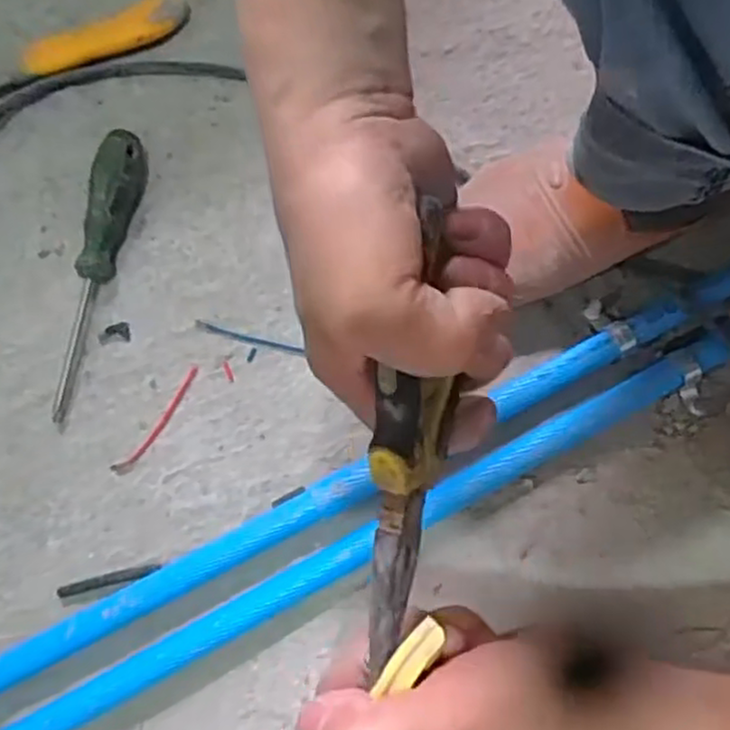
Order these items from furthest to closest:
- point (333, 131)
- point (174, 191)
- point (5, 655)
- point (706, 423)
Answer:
point (174, 191) > point (706, 423) > point (5, 655) > point (333, 131)

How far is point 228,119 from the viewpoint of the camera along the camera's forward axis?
1.762 ft

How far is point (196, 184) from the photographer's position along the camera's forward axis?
520 mm

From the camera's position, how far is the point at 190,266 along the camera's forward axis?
502 millimetres

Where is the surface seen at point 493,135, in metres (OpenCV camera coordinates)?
(0.096, -0.172, 0.530)

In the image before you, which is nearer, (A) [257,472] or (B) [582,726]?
(B) [582,726]

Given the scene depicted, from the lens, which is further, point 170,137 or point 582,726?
point 170,137

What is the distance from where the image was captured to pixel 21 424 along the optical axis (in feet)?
1.541

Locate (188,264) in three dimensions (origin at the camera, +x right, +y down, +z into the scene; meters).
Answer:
(-0.125, -0.071, 0.502)

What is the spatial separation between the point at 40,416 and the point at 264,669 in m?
0.220

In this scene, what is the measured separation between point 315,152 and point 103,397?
32.4cm

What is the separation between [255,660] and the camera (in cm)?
43.2

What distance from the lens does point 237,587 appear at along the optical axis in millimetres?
445

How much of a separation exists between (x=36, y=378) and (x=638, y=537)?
40.9cm

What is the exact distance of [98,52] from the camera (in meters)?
0.530

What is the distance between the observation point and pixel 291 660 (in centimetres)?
43.3

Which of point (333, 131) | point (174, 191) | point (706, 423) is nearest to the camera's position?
point (333, 131)

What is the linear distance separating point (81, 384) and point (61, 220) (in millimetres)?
123

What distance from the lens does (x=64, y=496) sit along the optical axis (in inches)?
18.14

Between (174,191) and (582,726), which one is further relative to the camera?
(174,191)

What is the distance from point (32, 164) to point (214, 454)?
0.254 metres

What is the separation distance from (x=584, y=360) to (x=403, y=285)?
297mm

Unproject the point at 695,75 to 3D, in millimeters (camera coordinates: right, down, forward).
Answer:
(122, -107, 262)
